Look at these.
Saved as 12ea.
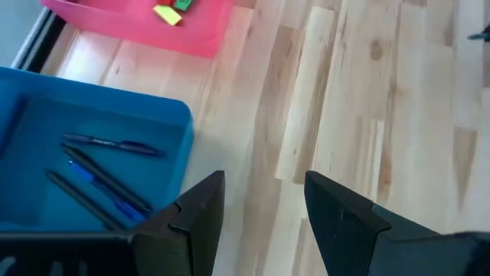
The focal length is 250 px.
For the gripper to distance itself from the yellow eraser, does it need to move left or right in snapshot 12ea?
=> right
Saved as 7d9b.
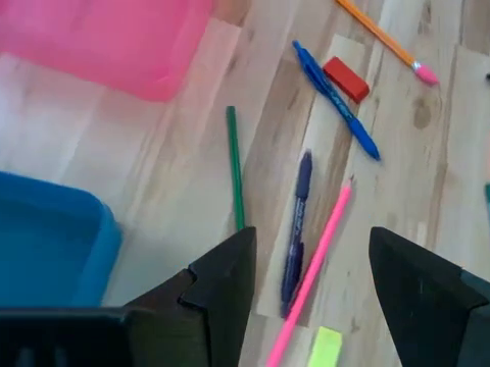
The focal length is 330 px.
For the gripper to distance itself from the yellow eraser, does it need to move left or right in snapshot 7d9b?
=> left
